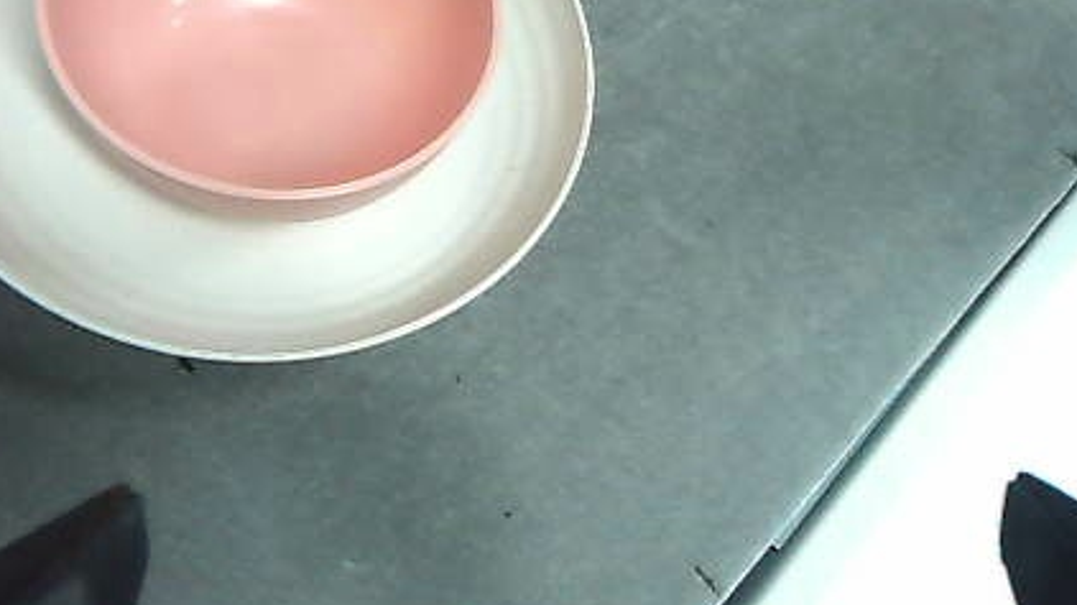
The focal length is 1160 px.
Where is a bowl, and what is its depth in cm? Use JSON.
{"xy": [266, 1], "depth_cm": 37.3}
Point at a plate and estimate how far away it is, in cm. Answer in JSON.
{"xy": [169, 269], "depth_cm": 32.6}
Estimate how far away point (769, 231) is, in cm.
38.9
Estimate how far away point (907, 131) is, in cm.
42.1
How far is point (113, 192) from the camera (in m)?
0.33
